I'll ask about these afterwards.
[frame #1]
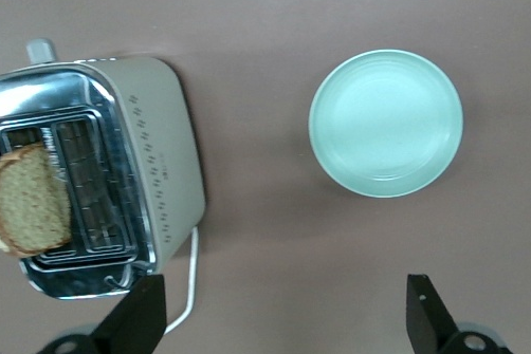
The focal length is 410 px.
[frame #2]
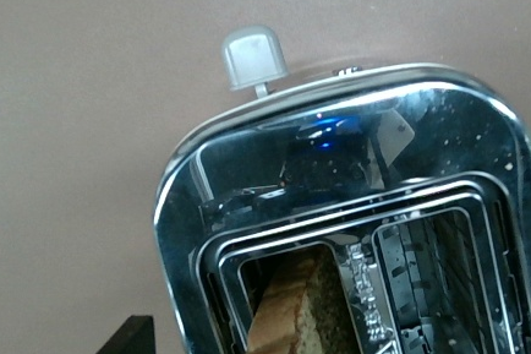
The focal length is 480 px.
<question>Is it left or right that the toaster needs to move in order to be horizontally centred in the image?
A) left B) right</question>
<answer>A)</answer>
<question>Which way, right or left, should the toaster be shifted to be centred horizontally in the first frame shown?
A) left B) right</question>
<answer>B)</answer>
